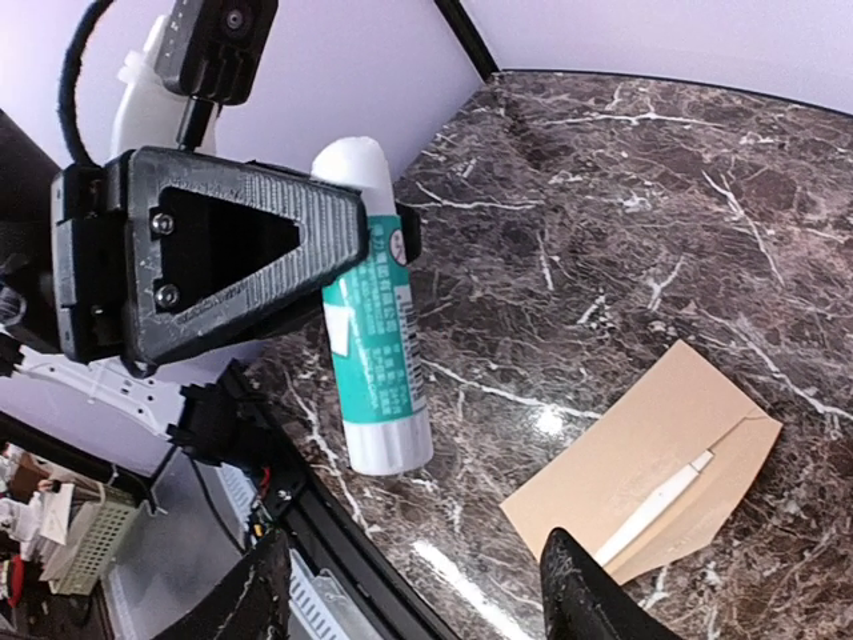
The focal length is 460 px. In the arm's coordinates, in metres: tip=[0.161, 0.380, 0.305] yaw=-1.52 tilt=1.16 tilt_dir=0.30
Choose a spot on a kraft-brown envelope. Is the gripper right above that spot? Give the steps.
Kraft-brown envelope: pixel (683, 410)
Spot straight below the gripper: (605, 583)
Gap right in the picture ≈ 0.089 m
Gap up in the picture ≈ 0.124 m
Picture right, in the arm's axes = (cos(yaw), sin(yaw)) = (cos(-1.52), sin(-1.52)) = (0.051, -0.999)
Picture up, in the arm's axes = (-sin(yaw), cos(yaw)) = (0.999, 0.051)
Move = gap right * picture right + gap up * picture up = 0.089 * (0.051, -0.999) + 0.124 * (0.999, 0.051) = (0.128, -0.083) m
Target = tip + move = (0.161, 0.380) + (0.128, -0.083) = (0.289, 0.297) m
Length of the move = sqrt(0.128^2 + (-0.083)^2) = 0.153 m
Lined up (within 0.02 m)? 0.153 >= 0.02, so no
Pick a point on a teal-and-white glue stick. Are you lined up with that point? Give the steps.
Teal-and-white glue stick: pixel (368, 310)
Spot straight below the gripper: (605, 583)
Gap right in the picture ≈ 0.003 m
Gap up in the picture ≈ 0.049 m
Picture right, in the arm's axes = (cos(yaw), sin(yaw)) = (cos(-1.52), sin(-1.52)) = (0.051, -0.999)
Picture up, in the arm's axes = (-sin(yaw), cos(yaw)) = (0.999, 0.051)
Move = gap right * picture right + gap up * picture up = 0.003 * (0.051, -0.999) + 0.049 * (0.999, 0.051) = (0.049, 0.000) m
Target = tip + move = (0.161, 0.380) + (0.049, 0.000) = (0.210, 0.380) m
Length of the move = sqrt(0.049^2 + 0.000^2) = 0.049 m
Lined up (within 0.02 m)? 0.049 >= 0.02, so no
